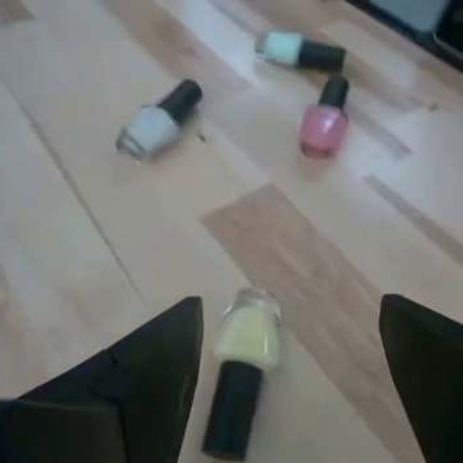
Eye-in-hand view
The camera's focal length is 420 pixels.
In a Cartesian frame with y pointing up over the image, would subtracting the y of the nail polish bottle seen at (149, 134) from the y of the dark cap seen at (320, 56) give a negative or positive number? Format: JSON
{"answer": "positive"}
For a person standing where the camera is and facing the same way, which hand, left or right, is farther from the nail polish bottle seen at (149, 134)? Format: JSON
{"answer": "right"}
Which has fewer pixel columns between it and the image's right edge: the dark cap seen at (320, 56) or the black cap seen at (236, 389)? Format: JSON
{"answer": "the dark cap"}
Viewed from the camera, which direction does the black cap seen at (236, 389) move if it trades places with the nail polish bottle seen at (149, 134): left or right? Format: JSON
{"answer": "left"}
Suppose a lens blur is added that grows stronger with distance from the camera. Which of the nail polish bottle seen at (149, 134) or the black cap seen at (236, 389) would be more blurred? Format: JSON
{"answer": "the nail polish bottle"}
In a nearest-first ordering of the black cap seen at (236, 389) and the nail polish bottle seen at (149, 134) by distance from the camera, would placing the nail polish bottle seen at (149, 134) first be correct or wrong? Format: JSON
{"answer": "wrong"}
